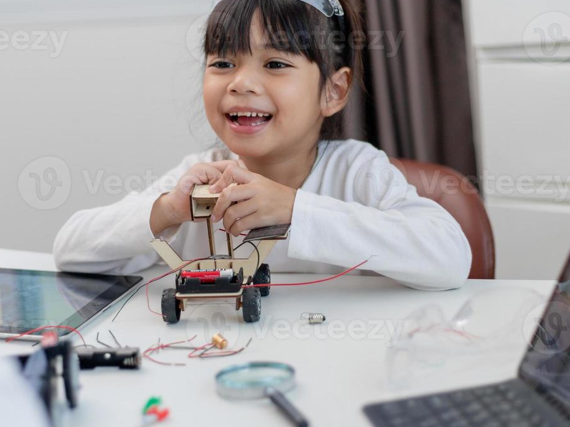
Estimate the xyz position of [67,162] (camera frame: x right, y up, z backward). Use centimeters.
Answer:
(-63, 15, -225)

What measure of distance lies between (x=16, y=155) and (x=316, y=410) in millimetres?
1788

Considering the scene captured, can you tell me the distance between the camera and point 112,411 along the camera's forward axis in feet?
2.37

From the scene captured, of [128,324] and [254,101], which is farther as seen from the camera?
[254,101]

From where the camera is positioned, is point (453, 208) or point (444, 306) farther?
point (453, 208)

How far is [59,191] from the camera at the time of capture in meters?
2.35

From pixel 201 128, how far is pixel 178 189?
3.45 feet

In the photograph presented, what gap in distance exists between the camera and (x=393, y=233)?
1.05 meters

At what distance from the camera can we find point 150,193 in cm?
124

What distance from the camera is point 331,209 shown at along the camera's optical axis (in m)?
1.06

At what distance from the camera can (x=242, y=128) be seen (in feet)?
4.10

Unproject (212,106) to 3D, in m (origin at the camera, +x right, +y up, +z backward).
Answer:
(-0.12, 0.17, -1.25)

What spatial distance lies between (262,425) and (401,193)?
58 cm

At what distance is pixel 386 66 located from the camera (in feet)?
6.13

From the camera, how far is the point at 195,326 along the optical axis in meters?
0.94

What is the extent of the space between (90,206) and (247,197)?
1.34m

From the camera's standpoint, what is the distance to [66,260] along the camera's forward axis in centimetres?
116

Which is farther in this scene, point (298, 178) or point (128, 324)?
point (298, 178)

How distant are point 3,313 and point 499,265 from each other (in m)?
1.01

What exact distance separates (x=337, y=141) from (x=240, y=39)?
1.00 ft

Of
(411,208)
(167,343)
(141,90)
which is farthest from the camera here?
(141,90)

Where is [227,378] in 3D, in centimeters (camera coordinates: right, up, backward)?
(-6, -16, -76)

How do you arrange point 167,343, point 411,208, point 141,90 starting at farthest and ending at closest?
point 141,90
point 411,208
point 167,343
